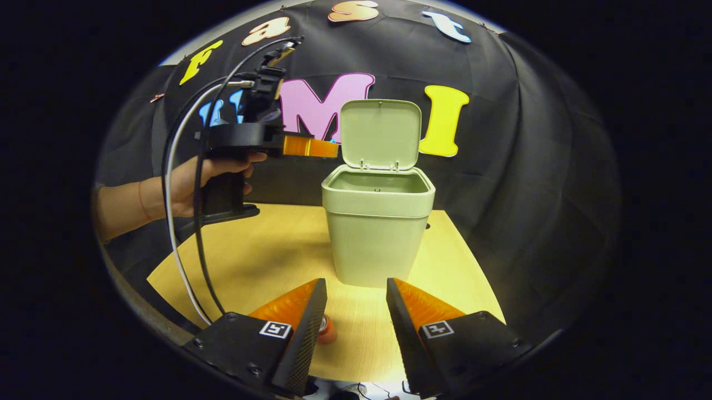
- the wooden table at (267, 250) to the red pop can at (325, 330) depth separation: 31.4 cm.
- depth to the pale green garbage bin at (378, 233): 31.5 cm.
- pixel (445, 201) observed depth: 72.5 cm.
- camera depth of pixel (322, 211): 77.8 cm.
